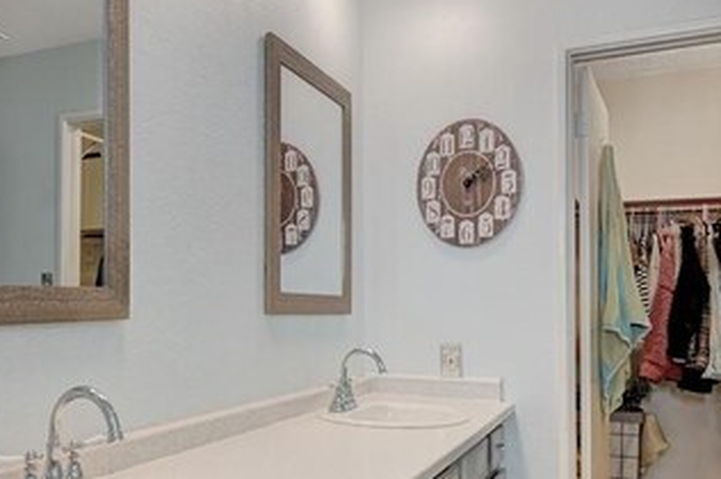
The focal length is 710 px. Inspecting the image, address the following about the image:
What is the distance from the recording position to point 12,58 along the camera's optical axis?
1.23 meters

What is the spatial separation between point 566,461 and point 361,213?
1.17m

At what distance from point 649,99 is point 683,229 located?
2.53ft

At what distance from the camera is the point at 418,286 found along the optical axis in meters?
2.74

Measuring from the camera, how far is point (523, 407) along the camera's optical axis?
2572 mm

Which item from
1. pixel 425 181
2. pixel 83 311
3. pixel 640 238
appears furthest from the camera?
pixel 640 238

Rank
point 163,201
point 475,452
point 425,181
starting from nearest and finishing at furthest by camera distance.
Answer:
1. point 163,201
2. point 475,452
3. point 425,181

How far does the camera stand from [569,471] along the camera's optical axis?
8.34ft

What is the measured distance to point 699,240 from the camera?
12.1 ft

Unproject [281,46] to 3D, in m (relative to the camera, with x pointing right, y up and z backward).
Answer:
(-0.24, 0.57, -2.16)

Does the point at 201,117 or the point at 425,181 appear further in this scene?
the point at 425,181

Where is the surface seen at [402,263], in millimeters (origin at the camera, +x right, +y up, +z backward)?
(150, -99, -2776)

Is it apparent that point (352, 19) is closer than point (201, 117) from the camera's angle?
No

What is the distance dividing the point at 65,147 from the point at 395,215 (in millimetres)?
1645

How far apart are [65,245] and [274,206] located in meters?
0.85

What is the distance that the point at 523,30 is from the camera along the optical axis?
8.97 feet

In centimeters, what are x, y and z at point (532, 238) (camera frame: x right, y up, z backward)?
(59, -1, -262)

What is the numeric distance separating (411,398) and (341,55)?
4.20 feet

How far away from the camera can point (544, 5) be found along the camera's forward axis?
2726 mm

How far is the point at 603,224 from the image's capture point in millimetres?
3013

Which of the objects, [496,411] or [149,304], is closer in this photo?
[149,304]

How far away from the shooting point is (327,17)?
2.58 m

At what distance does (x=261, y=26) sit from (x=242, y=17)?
0.11m
